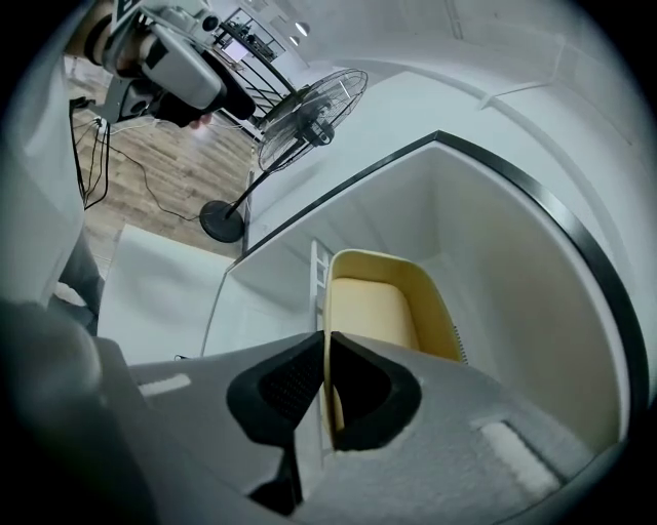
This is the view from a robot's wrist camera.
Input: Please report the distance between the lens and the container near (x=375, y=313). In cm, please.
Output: About 15.2 centimeters.
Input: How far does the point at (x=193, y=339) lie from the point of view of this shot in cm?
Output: About 22.1 centimeters.
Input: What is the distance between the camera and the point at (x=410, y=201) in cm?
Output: About 18.1 centimeters.
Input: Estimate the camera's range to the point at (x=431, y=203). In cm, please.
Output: About 18.0 centimeters.
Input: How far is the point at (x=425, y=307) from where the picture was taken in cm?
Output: About 14.4 centimeters.
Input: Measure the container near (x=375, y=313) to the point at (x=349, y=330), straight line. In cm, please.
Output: About 3.3 centimeters.
